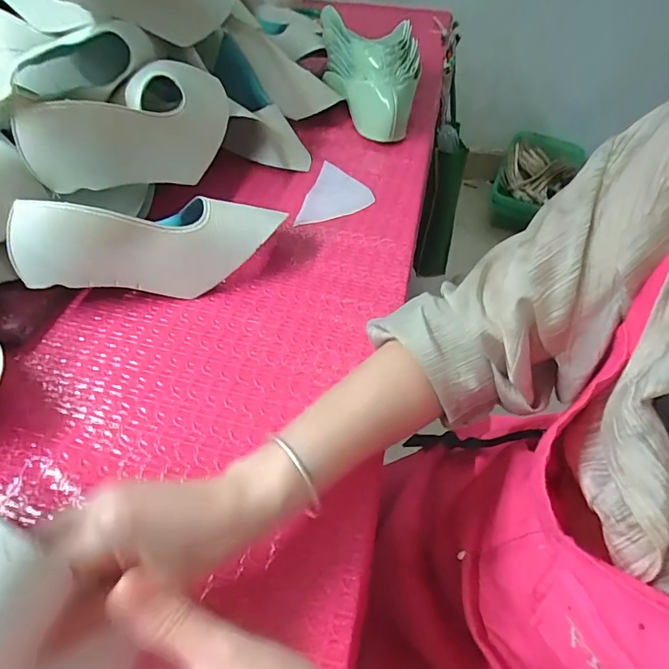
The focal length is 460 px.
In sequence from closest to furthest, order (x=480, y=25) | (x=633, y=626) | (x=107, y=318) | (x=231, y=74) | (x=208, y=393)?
(x=633, y=626)
(x=208, y=393)
(x=107, y=318)
(x=231, y=74)
(x=480, y=25)

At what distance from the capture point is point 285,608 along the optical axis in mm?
287

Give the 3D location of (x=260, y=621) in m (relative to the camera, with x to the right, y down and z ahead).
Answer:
(-0.046, 0.176, 0.281)

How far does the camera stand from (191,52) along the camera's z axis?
21.35 inches

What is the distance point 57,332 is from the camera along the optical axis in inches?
17.09

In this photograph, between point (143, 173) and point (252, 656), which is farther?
point (143, 173)

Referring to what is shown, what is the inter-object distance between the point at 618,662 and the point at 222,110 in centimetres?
61.6

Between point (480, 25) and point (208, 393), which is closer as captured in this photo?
point (208, 393)

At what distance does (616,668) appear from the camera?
245 mm

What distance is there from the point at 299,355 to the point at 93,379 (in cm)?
18.1

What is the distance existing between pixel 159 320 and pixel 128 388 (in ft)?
0.257

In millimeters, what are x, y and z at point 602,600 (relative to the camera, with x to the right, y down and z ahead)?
(145, 144, 248)

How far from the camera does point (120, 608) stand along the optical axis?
174 mm

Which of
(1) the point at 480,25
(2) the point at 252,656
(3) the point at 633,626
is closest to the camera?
(2) the point at 252,656

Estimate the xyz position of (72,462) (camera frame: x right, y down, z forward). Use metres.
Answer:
(-0.198, 0.097, 0.346)

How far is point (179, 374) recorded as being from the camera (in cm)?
40.3

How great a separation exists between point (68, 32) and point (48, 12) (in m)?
0.024

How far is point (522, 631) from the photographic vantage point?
13.78 inches

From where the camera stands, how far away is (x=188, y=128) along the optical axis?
49.9 cm

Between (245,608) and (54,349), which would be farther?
(54,349)

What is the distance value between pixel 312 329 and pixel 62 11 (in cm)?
42.7

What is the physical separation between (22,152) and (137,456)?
306 millimetres

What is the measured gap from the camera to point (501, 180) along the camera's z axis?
1.698 meters
